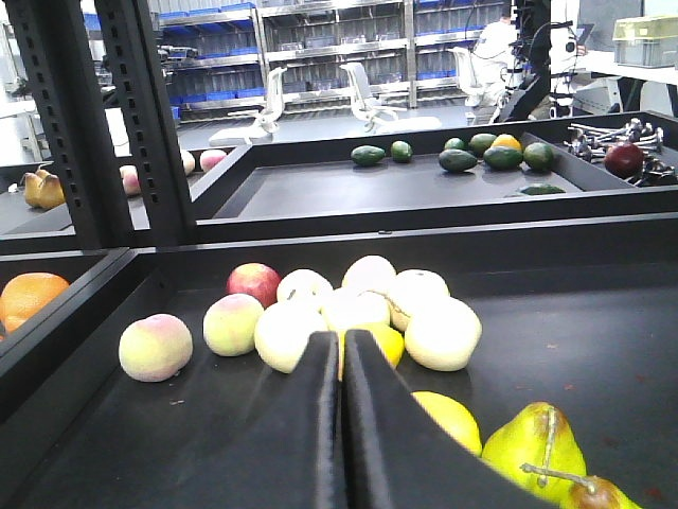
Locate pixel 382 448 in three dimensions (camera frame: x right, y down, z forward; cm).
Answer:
(0.6, 2.9, 7.2)

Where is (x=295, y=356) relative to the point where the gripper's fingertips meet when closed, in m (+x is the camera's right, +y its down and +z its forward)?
(-0.047, 0.100, 0.455)

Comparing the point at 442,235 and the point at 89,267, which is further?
the point at 89,267

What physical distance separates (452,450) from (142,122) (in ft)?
2.659

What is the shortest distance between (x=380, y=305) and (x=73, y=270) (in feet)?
1.777

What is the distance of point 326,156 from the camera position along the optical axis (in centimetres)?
158.6

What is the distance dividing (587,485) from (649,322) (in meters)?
0.390

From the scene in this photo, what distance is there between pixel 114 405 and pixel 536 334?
0.496 metres

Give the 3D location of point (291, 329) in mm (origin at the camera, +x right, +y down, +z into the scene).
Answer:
(-50, 100, 577)

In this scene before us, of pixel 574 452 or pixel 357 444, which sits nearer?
pixel 357 444

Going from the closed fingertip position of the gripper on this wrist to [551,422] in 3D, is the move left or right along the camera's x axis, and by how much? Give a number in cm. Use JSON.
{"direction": "right", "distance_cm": 15.4}

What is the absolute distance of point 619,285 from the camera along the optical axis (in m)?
0.728

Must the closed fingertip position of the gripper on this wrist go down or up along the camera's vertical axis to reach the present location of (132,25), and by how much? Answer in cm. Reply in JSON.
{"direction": "up", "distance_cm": 33.6}

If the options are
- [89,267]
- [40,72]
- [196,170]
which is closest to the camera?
[40,72]

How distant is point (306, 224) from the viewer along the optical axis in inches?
35.76

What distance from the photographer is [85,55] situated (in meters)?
0.826

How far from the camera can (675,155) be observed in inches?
50.48

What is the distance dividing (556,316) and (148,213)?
0.624m

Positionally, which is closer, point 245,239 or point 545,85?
point 245,239

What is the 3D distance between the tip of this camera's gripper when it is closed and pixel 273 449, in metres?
0.050

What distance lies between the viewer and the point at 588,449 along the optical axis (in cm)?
46.1

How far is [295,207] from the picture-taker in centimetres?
119.8

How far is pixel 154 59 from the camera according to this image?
810 mm

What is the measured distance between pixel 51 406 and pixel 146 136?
41.4cm

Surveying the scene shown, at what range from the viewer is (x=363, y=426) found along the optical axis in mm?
79

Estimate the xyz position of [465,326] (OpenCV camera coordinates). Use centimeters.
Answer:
(13.6, 9.3, 55.8)

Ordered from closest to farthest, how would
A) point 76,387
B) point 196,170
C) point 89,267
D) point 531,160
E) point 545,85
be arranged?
1. point 76,387
2. point 89,267
3. point 531,160
4. point 196,170
5. point 545,85
